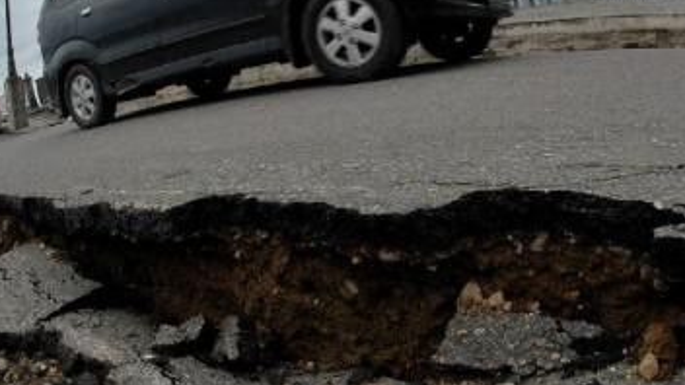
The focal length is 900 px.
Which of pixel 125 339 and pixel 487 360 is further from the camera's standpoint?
pixel 125 339

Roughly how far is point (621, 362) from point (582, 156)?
4.07 feet

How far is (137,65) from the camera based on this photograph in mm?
8570

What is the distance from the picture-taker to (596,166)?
342cm

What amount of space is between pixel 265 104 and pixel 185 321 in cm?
432

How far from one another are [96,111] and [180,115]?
1451mm

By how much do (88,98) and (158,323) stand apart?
6.33 m

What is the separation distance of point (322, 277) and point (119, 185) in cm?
176

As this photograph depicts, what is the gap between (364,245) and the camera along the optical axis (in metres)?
3.13

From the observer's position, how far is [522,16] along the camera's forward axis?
11450 mm

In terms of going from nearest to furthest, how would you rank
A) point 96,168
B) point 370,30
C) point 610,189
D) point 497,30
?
point 610,189
point 96,168
point 370,30
point 497,30

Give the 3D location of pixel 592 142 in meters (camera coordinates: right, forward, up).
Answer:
(1.08, 3.88, 0.22)

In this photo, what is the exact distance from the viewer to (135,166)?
5.13 meters

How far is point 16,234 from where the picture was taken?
497cm

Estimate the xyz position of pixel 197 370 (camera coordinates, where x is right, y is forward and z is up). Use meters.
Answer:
(-0.49, 3.05, -0.60)

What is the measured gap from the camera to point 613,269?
2.74 metres

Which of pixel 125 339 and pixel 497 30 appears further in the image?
pixel 497 30

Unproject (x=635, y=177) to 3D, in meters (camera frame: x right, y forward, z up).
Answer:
(1.05, 3.22, 0.05)

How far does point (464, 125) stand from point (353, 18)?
8.37 ft

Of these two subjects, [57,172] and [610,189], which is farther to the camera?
[57,172]

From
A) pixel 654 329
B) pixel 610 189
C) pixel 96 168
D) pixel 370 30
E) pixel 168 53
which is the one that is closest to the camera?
pixel 654 329

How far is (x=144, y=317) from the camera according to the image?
3.61 metres

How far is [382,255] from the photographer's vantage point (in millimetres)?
3085
